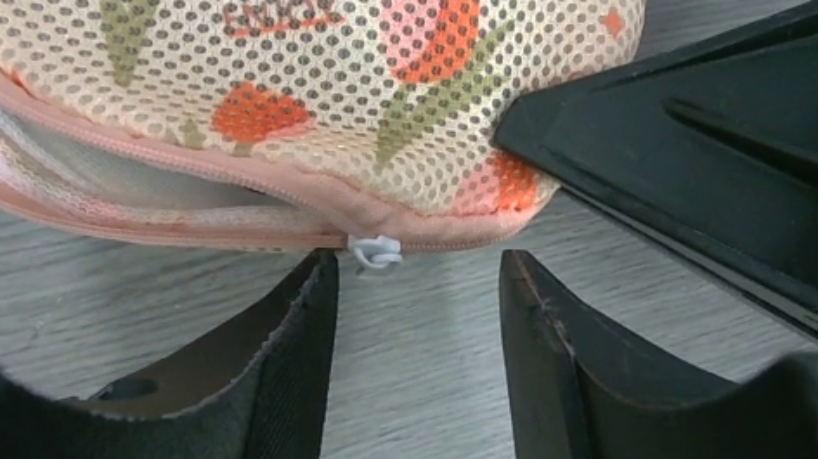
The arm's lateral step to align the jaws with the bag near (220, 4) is 3.9 centimeters to the left.
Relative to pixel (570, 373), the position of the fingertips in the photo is higher.
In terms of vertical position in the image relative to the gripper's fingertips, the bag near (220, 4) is further up.
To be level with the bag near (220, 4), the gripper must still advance 2.9 centimeters.
